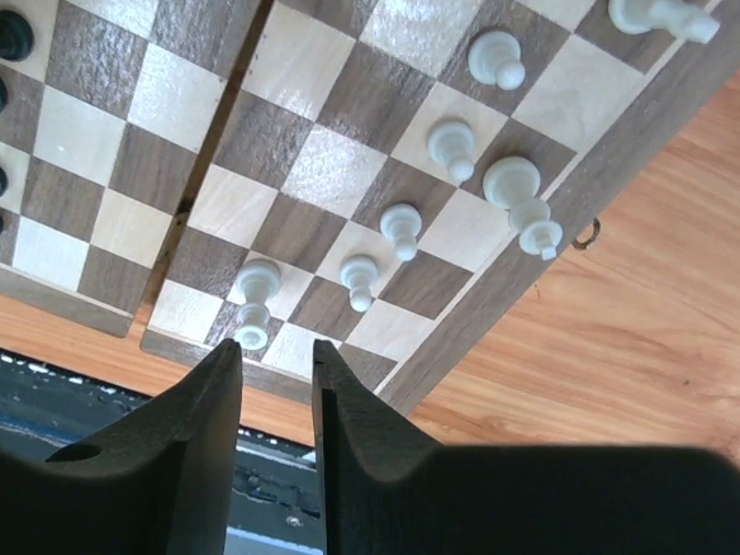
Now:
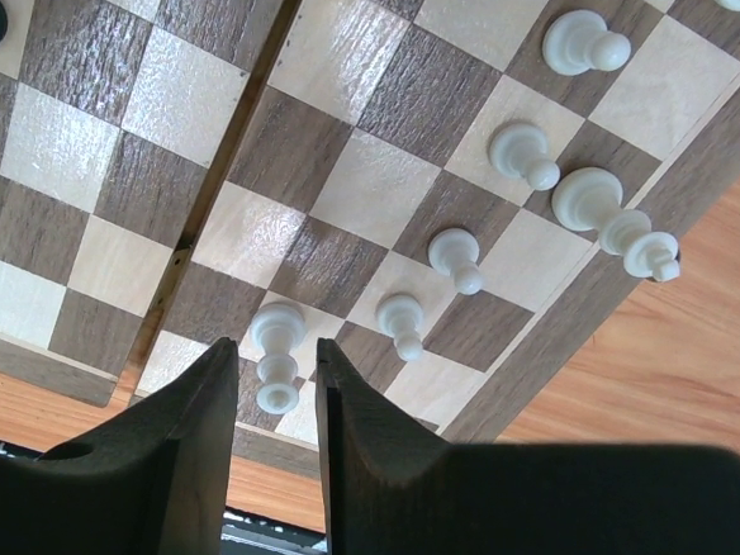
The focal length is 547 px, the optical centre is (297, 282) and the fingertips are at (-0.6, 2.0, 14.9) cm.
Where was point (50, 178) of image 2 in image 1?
[72, 158]
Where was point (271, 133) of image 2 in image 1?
[247, 127]
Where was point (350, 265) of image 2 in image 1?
[316, 231]
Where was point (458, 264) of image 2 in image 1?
[399, 234]
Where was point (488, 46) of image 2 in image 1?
[423, 58]
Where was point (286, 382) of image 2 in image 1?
[259, 326]
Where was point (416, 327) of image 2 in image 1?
[370, 283]
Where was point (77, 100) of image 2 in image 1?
[91, 99]
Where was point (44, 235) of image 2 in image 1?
[70, 203]
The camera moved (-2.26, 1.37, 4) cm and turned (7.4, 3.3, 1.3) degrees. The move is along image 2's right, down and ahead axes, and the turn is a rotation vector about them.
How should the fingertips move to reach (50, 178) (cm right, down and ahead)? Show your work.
In image 1: (72, 158)
Lens distortion: small
Corrected for the turn = (72, 158) rotated by (-7.4, -3.3, -1.3) degrees = (37, 234)
Disparity in y = 234 - 178 = 56 px
Pixels from centre = 234 - 282 = -48 px
Depth = (focal length * move down - pixels from centre * move ahead) / disparity = (547 * 1.37 - (-48) * 4) / 56 = (749.39 - (-192)) / 56 = 941.39 / 56 = 16.8 cm
Right of the camera = (x - centre x) * depth / focal length = (50 - 297) * 16.8 / 547 = -7.6 cm
Down from the camera = (y - centre y) * depth / focal length = (178 - 282) * 16.8 / 547 = -3.2 cm
From the fingertips = (right, down, depth) - fingertips = (-7.6, -3.2, 16.8) - (-0.6, 2.0, 14.9) = (-7.0, -5.2, 1.9) cm
Between the fingers? no
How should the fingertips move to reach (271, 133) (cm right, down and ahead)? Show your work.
In image 1: (247, 127)
Lens distortion: small
Corrected for the turn = (247, 127) rotated by (-7.4, -3.3, -1.3) degrees = (214, 202)
Disparity in y = 202 - 133 = 69 px
Pixels from centre = 202 - 282 = -80 px
Depth = (focal length * move down - pixels from centre * move ahead) / disparity = (547 * 1.37 - (-80) * 4) / 69 = (749.39 - (-320)) / 69 = 1069.39 / 69 = 15.5 cm
Right of the camera = (x - centre x) * depth / focal length = (271 - 297) * 15.5 / 547 = -0.7 cm
Down from the camera = (y - centre y) * depth / focal length = (133 - 282) * 15.5 / 547 = -4.2 cm
From the fingertips = (right, down, depth) - fingertips = (-0.7, -4.2, 15.5) - (-0.6, 2.0, 14.9) = (-0.1, -6.2, 0.6) cm
Between the fingers? no
